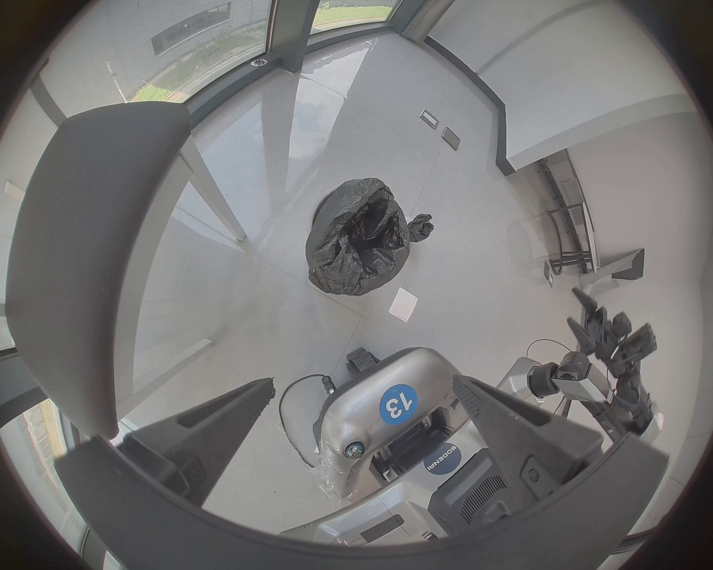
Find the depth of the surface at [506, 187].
Approximately 105.4 cm.

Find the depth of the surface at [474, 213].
Approximately 87.9 cm.

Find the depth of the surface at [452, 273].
Approximately 79.6 cm.

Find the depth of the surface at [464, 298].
Approximately 81.7 cm.

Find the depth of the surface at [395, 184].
Approximately 70.7 cm.

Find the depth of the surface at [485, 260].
Approximately 88.9 cm.

